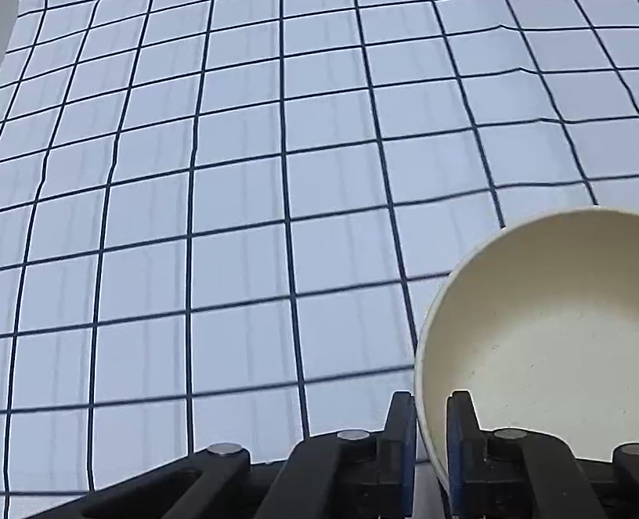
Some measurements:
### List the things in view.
bowl, grid-patterned cloth, gripper fingers

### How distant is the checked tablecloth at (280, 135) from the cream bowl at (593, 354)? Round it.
Around 19 cm

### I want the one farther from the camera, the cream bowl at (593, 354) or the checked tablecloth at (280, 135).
The checked tablecloth

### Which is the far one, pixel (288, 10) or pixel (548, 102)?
Pixel (288, 10)

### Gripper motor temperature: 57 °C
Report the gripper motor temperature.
57 °C

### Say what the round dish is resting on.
The round dish is resting on a cloth with a grid pattern.

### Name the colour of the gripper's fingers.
black

